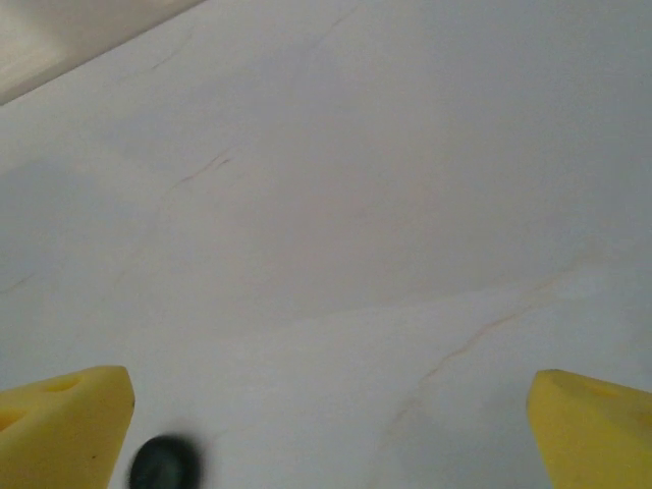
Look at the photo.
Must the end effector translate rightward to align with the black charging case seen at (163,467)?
No
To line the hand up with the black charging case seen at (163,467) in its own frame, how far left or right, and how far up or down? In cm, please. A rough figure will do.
Shift 10 centimeters left and 16 centimeters down.
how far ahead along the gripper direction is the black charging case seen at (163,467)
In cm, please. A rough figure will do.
Around 9 centimeters forward.
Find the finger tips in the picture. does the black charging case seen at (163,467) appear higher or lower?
In the picture, the black charging case seen at (163,467) appears lower than the finger tips.
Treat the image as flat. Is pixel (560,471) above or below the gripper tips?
In the image, pixel (560,471) is below the gripper tips.
